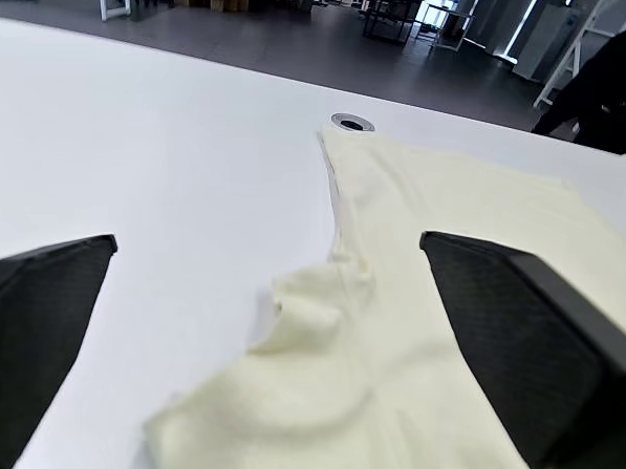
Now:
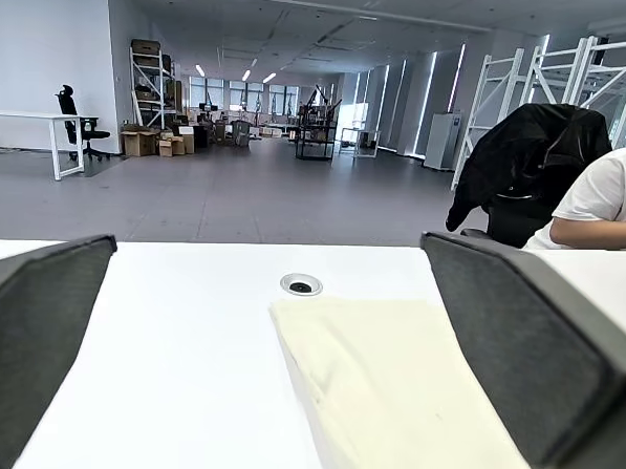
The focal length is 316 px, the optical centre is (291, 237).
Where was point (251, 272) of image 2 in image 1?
[301, 104]
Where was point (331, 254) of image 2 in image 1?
[389, 109]
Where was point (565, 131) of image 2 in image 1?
out of view
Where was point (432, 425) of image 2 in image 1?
hidden
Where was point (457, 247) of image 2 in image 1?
on the gripper
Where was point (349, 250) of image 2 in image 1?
[410, 110]
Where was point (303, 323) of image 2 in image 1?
[349, 150]
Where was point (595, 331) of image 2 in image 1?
on the gripper
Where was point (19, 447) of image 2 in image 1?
on the gripper
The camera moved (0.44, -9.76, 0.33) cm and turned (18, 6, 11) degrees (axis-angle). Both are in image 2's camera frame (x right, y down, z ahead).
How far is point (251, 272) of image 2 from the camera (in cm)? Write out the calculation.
Match in image 1: (301, 104)
Lens distortion: small
With the camera's turn undone = (301, 104) rotated by (-18, -6, -11) degrees = (254, 213)
Disparity in y = 213 - 272 = -59 px
Pixels from centre = 213 - 237 = -24 px
Depth = (focal length · move down - pixels from centre · move ahead) / disparity = (316 · (-9.76) - (-24) · 0.33) / (-59) = (-3084.16 - (-7.92)) / (-59) = -3076.24 / (-59) = 52.1 cm
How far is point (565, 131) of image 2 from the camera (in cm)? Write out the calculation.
Match in image 1: out of view, so can't triangulate
Depth by eye ≈ 126.4 cm
